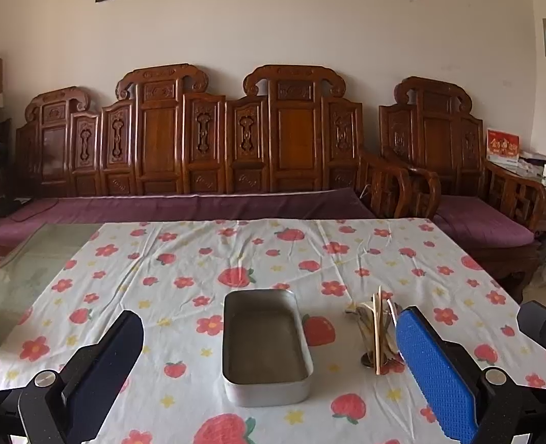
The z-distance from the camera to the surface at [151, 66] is 4.7 feet.
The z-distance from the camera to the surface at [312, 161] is 5.1 feet.
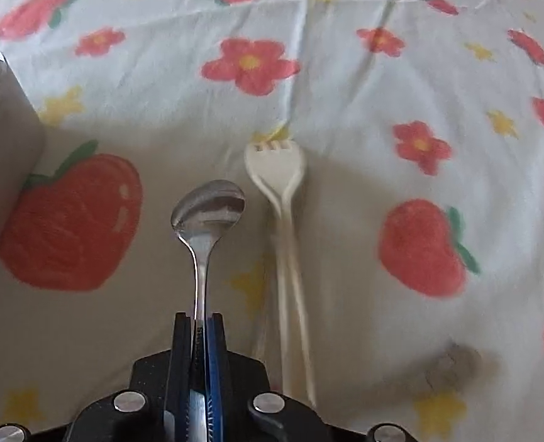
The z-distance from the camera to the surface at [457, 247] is 0.6 feet.
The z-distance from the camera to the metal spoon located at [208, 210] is 0.5 feet.
